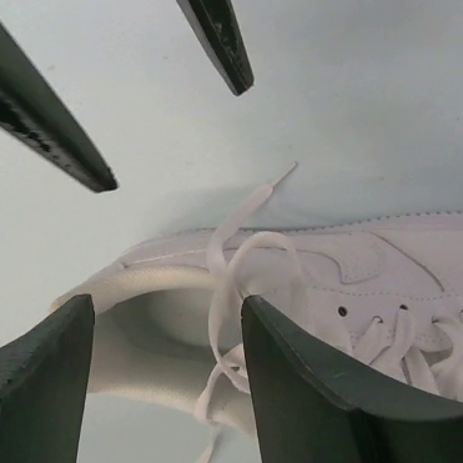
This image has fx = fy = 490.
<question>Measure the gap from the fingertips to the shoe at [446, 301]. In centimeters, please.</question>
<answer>11.7 centimeters</answer>
